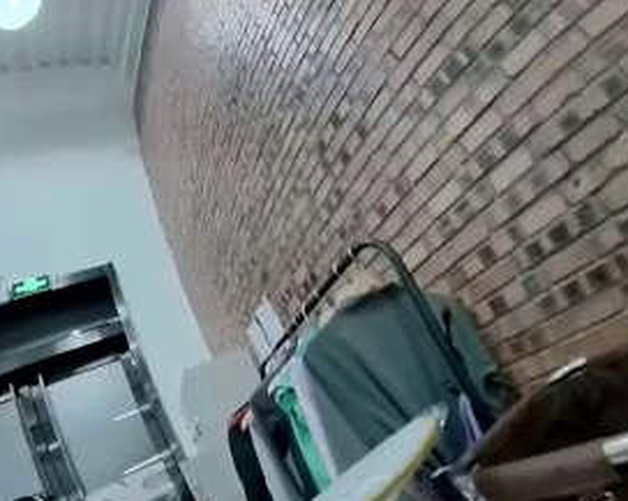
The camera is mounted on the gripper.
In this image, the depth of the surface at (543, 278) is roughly 65.1 centimeters.
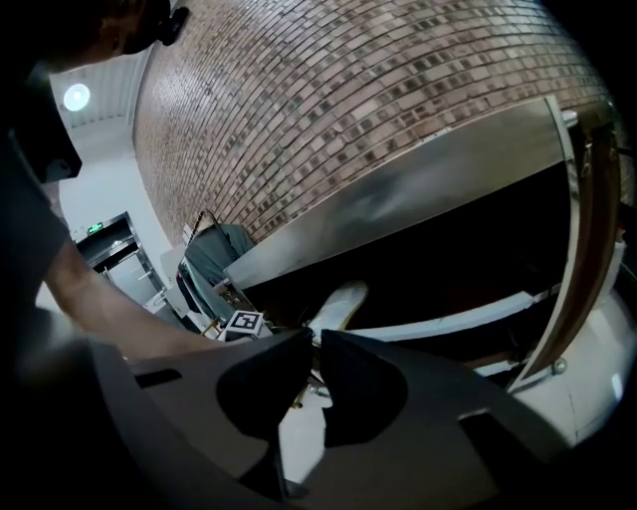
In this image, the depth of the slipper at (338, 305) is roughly 44.4 centimeters.
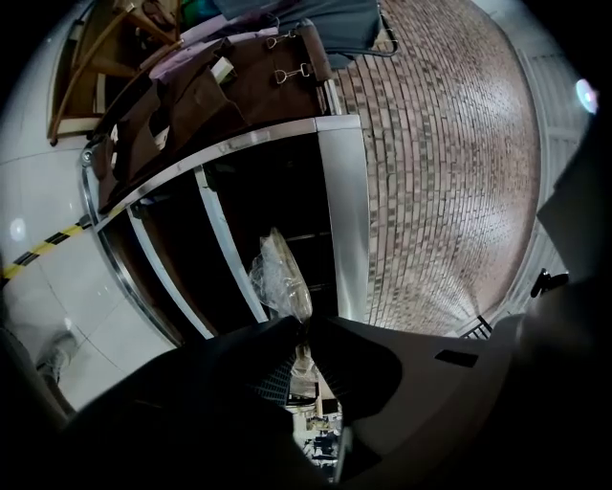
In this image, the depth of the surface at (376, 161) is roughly 65.7 centimeters.
